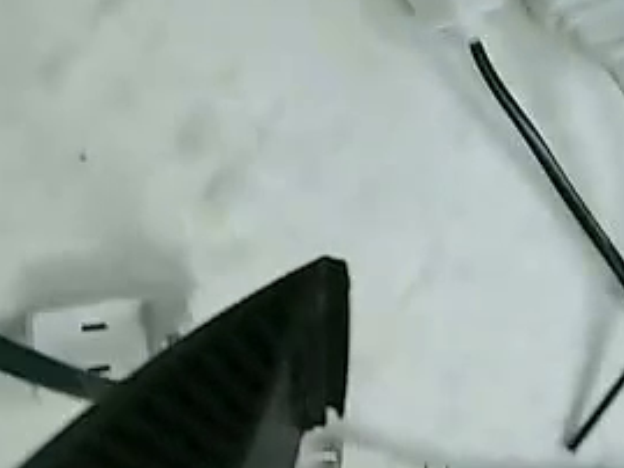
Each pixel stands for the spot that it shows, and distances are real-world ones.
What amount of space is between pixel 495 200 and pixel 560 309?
42 mm

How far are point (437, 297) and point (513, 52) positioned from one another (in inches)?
3.53

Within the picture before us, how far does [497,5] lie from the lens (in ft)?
1.102

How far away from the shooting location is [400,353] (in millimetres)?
342

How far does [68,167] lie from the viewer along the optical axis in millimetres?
334

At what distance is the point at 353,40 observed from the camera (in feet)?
1.150

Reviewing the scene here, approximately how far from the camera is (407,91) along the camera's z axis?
351 millimetres

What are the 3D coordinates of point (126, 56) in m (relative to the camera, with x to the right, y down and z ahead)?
(-0.060, -0.057, 0.341)

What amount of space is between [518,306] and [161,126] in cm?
13.2

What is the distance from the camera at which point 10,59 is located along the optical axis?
1.103 feet

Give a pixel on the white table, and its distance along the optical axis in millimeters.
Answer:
(3, 24), 337 millimeters

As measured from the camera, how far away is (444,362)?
1.130 feet

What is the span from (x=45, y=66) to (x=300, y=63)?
81 millimetres

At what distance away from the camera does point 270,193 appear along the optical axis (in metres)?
0.341

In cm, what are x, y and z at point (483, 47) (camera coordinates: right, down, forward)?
(5.7, -6.2, 34.5)
